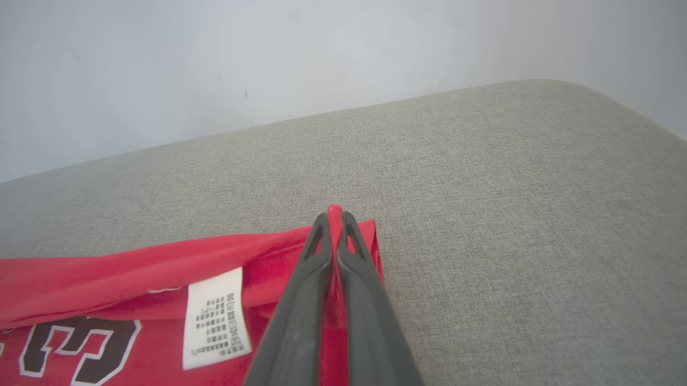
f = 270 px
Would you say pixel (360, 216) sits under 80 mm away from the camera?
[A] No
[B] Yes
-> A
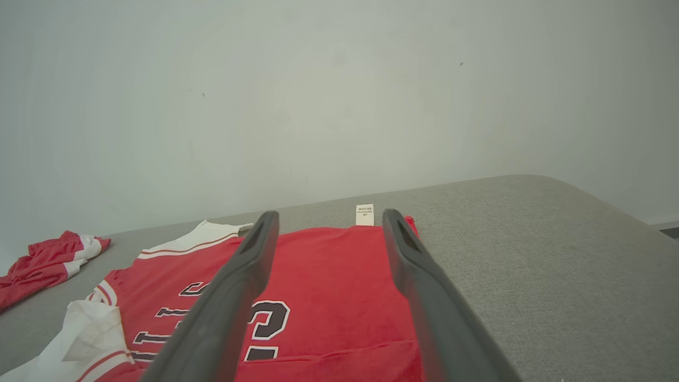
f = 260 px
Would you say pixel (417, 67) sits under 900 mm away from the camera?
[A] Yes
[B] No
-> A
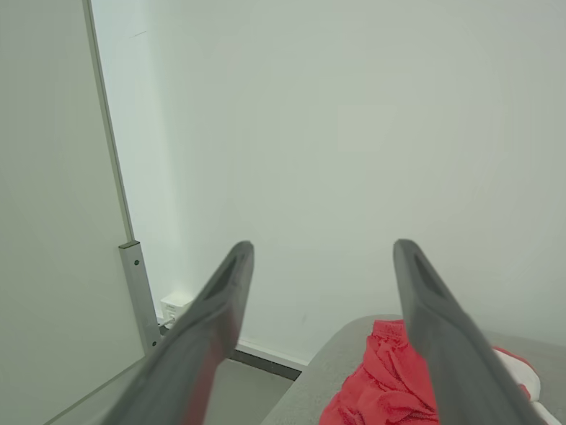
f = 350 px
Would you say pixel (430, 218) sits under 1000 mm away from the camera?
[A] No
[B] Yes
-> B
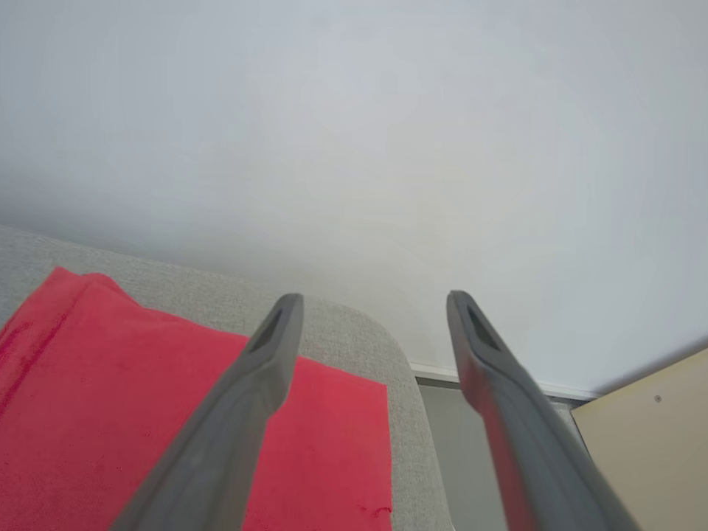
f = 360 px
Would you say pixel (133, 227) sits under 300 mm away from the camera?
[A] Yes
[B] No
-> B
